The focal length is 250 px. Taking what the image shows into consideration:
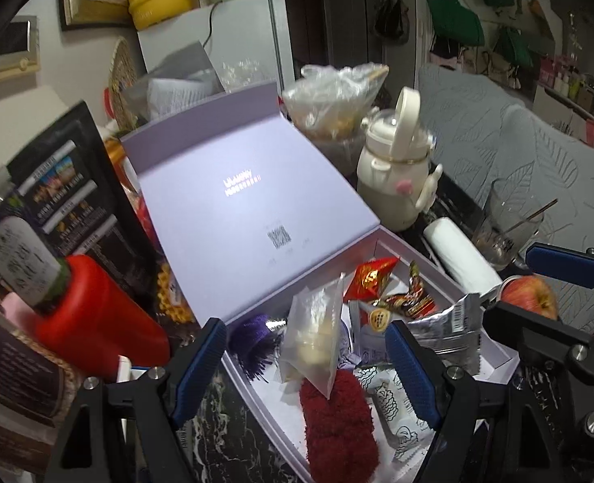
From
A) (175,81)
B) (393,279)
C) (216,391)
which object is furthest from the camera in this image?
(175,81)

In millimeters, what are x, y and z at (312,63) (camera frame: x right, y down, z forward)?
(205, -2604, 2962)

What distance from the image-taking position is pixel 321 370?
15.8cm

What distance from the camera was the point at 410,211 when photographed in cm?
29.8

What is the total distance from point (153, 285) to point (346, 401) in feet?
0.880

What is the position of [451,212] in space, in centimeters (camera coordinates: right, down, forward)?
(26.2, -5.2, 36.4)

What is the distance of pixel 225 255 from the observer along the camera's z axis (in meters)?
0.239

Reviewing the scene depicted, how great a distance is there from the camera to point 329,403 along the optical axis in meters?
0.148

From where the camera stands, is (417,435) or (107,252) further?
(107,252)

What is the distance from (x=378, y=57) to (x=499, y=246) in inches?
108.97

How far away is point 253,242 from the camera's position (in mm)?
248

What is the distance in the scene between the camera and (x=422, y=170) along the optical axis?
26.7 cm

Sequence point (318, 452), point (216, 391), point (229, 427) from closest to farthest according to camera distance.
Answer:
point (318, 452)
point (229, 427)
point (216, 391)

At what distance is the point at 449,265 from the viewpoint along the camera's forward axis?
0.274 metres

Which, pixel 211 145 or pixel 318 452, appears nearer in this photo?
pixel 318 452

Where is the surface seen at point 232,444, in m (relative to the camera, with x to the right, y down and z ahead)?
(-0.065, 0.197, 0.178)

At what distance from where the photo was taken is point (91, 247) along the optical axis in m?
0.208

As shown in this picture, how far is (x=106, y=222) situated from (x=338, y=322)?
0.856ft

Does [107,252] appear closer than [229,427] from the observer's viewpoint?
No

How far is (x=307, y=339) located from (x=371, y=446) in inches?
3.93

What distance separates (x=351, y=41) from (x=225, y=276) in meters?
3.356

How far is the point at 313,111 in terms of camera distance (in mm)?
320

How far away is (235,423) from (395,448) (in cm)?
15.7
